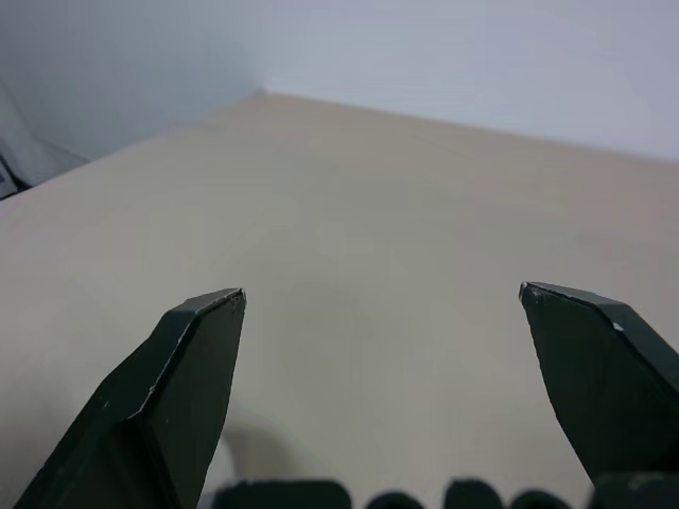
How far into the scene is the point at (575, 403), counting from the camera (inches)? Roughly is fine. around 3 in
How far into the scene is the point at (625, 404), counting from the camera (inches)? Roughly is fine. around 3 in
How far into the scene is the point at (557, 344), counting from the camera (inches)? Roughly is fine. around 3 in
